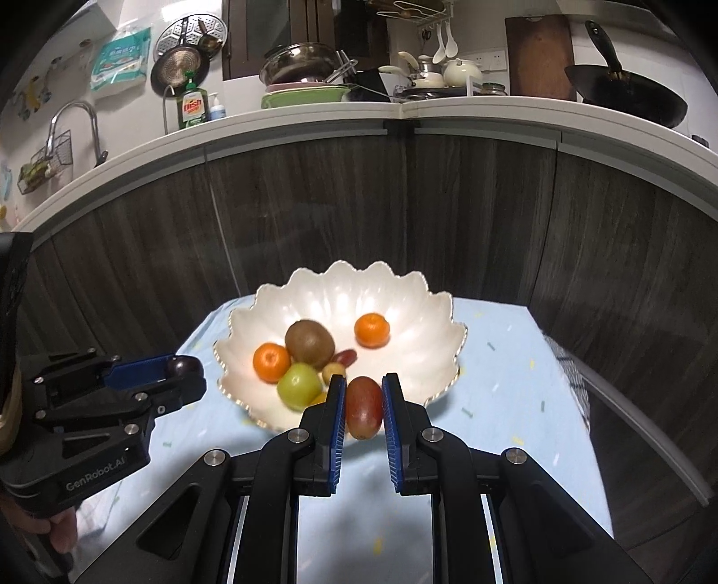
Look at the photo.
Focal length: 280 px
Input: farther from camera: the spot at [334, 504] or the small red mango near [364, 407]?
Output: the spot at [334, 504]
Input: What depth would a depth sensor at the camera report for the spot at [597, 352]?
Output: 31.8 cm
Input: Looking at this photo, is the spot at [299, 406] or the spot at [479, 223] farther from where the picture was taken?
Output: the spot at [479, 223]
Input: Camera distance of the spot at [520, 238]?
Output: 40.1 cm
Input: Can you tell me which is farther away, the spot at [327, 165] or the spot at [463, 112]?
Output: the spot at [327, 165]
